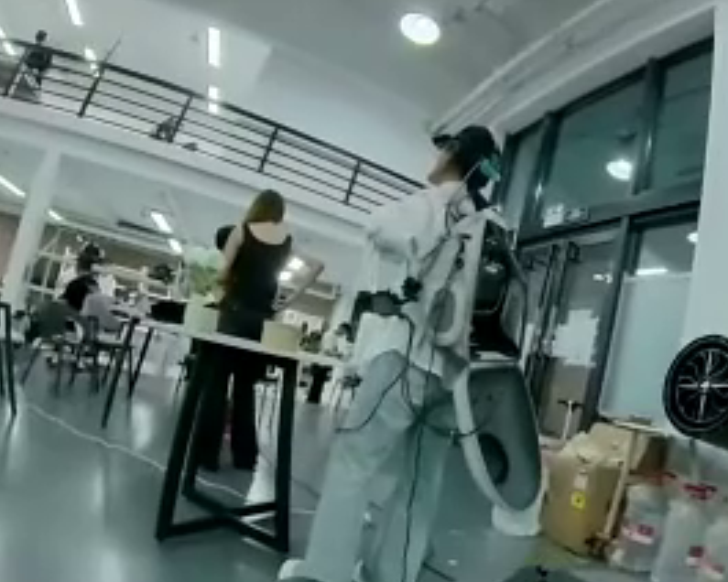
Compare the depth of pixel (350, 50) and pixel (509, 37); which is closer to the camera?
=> pixel (509, 37)
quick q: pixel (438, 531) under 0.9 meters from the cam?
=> no
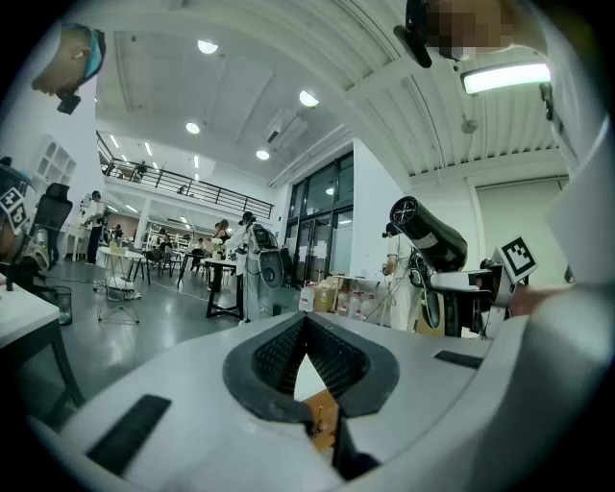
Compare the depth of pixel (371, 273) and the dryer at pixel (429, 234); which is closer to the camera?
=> the dryer at pixel (429, 234)
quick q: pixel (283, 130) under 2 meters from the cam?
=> no
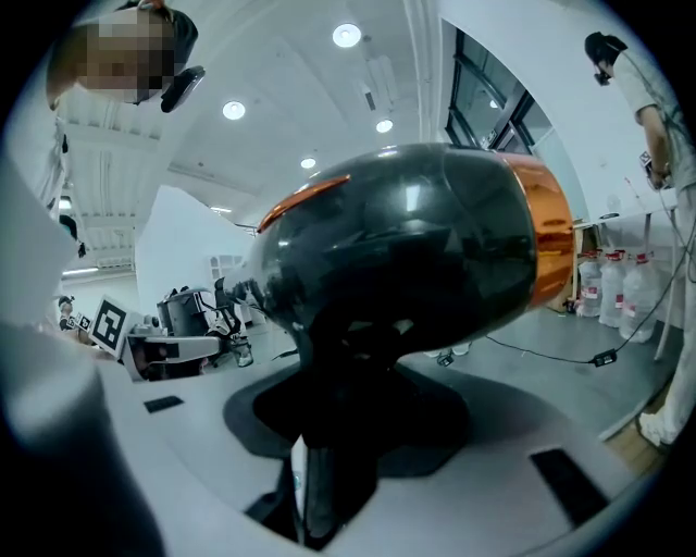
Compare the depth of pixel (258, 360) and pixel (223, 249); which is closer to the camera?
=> pixel (258, 360)
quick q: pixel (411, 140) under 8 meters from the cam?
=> yes
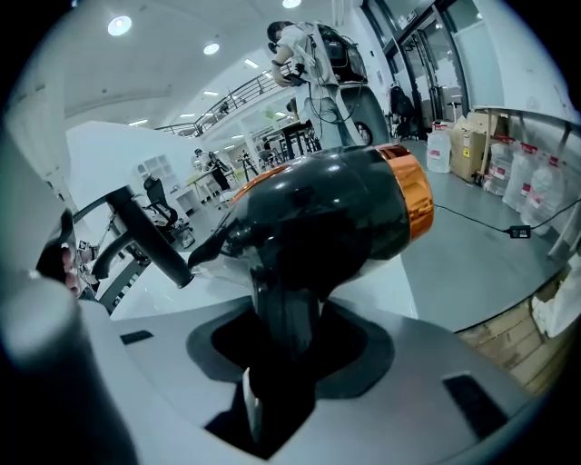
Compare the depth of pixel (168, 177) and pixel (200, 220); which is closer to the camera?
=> pixel (200, 220)
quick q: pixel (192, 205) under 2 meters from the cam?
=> no
